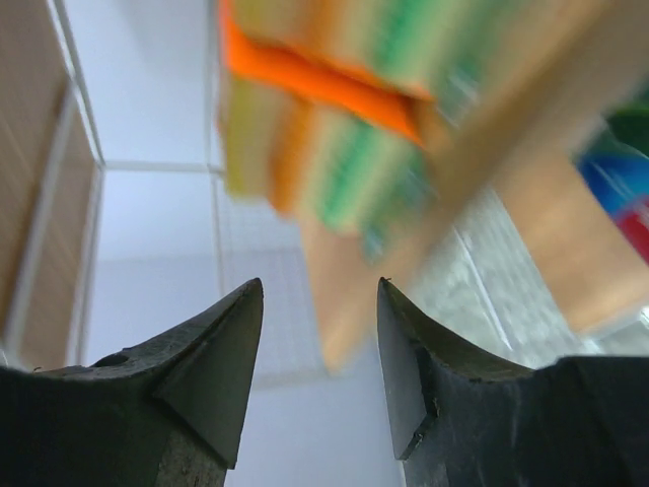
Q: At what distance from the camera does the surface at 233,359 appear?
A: about 10.7 centimeters
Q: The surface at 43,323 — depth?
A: about 21.0 centimeters
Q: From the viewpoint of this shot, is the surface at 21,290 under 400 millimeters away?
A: yes
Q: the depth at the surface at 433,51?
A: about 12.0 centimeters
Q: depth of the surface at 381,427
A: about 77.6 centimeters
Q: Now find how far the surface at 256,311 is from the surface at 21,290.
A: about 13.6 centimeters
